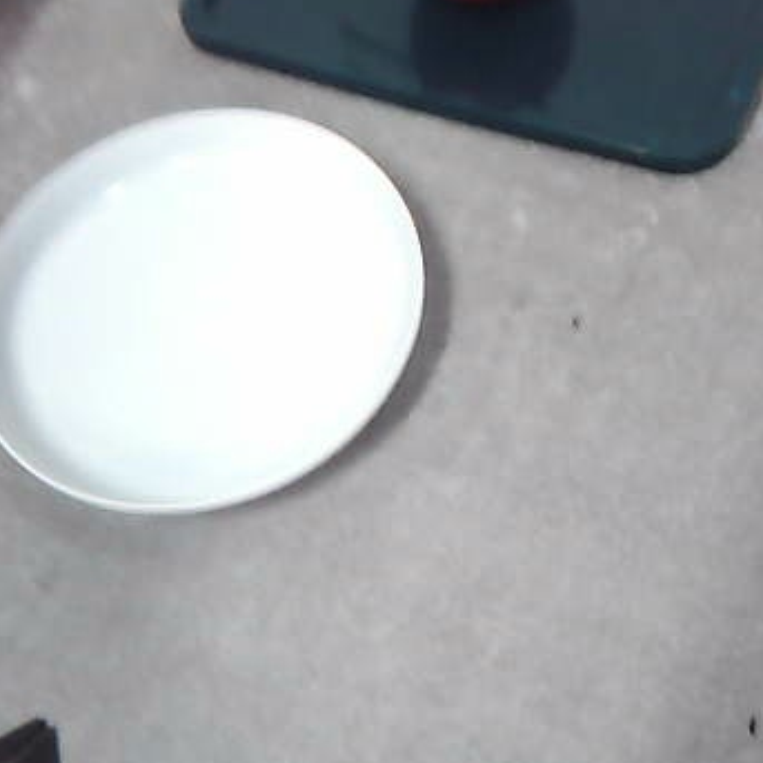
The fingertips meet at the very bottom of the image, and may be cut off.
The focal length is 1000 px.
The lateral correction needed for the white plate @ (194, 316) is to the left.
